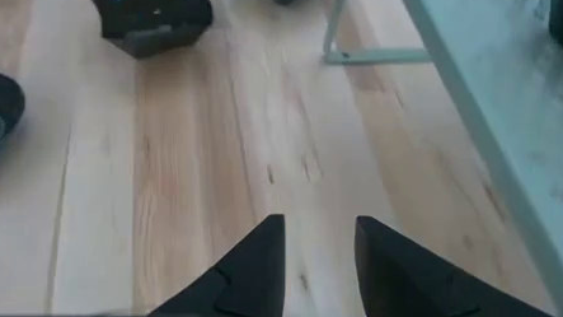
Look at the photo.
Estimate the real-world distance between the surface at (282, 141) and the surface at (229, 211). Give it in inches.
Somewhere around 2.7 inches.
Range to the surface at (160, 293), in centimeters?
The surface at (160, 293) sits about 23.9 centimeters away.
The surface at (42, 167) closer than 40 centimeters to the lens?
Yes
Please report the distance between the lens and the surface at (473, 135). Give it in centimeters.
Somewhere near 16.8 centimeters.
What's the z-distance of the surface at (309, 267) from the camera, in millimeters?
I'd say 258 millimeters.
